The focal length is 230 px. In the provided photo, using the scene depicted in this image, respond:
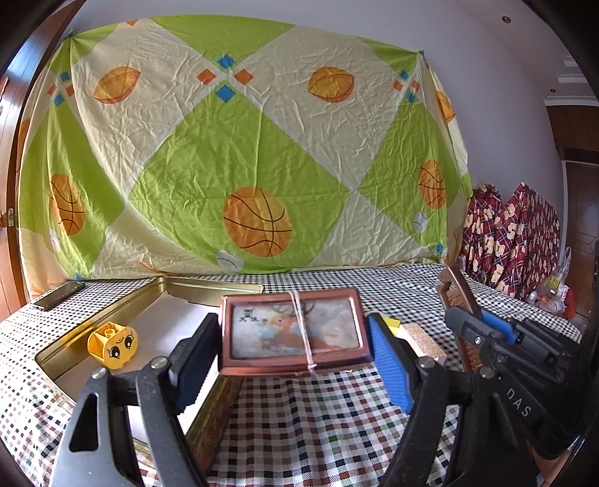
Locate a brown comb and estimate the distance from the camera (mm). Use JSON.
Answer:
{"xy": [459, 296], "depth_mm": 140}

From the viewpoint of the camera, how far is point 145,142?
386 millimetres

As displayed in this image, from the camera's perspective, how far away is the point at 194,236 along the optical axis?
0.481m

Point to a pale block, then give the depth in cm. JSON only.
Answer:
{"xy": [421, 337], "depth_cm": 21.3}

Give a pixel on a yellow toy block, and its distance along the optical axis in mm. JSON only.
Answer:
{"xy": [113, 345], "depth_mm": 173}

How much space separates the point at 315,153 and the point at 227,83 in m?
0.276

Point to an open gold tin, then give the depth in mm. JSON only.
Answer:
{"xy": [112, 311], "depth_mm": 235}

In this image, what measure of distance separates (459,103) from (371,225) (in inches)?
26.44

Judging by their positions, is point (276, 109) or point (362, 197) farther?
point (362, 197)

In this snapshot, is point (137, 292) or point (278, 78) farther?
point (278, 78)

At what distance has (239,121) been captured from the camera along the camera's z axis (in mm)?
437

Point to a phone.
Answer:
(59, 295)

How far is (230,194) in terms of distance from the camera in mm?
473

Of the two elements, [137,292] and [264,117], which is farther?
[264,117]

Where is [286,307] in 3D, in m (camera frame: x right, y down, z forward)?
(-0.003, 0.025, 0.110)

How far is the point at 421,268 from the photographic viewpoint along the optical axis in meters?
0.576

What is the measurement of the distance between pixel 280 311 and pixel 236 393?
0.132 metres

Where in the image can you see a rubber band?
[304, 330]

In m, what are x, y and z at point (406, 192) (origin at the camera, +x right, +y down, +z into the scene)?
(0.331, -0.184, 0.590)

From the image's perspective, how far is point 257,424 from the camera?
0.153 m

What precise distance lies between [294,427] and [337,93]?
0.663 m

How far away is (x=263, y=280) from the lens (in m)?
0.513

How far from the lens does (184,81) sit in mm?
374
